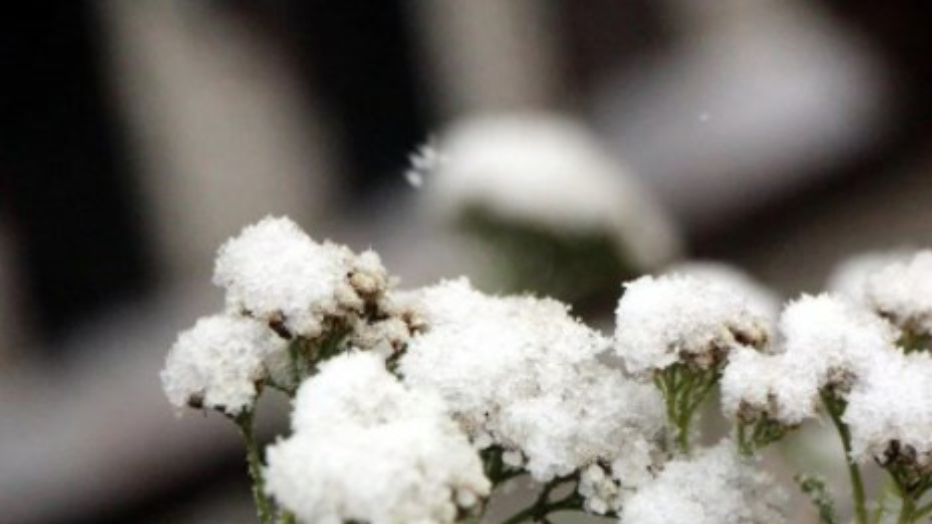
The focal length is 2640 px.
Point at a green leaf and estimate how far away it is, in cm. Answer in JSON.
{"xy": [824, 510], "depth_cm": 33.2}
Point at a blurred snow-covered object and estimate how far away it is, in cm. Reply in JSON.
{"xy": [545, 203], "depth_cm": 53.6}
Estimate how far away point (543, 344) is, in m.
0.326
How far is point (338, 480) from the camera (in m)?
0.290
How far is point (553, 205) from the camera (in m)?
0.537
